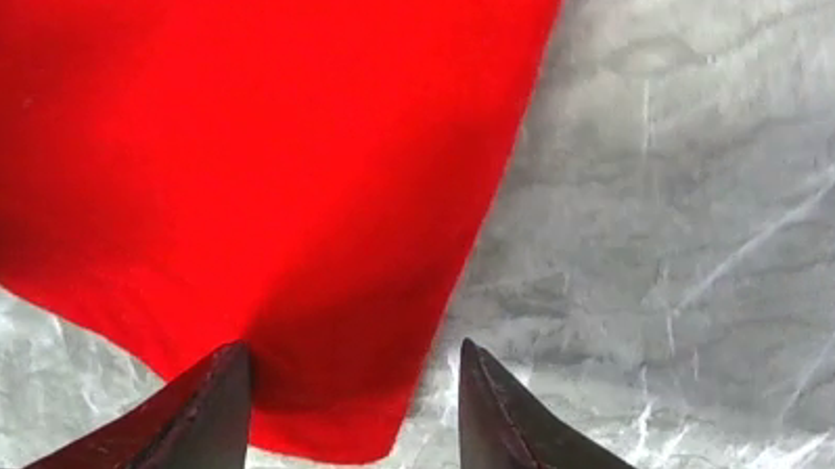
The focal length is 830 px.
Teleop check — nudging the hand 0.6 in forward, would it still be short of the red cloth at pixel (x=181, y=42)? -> yes
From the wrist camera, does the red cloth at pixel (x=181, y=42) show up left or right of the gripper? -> left
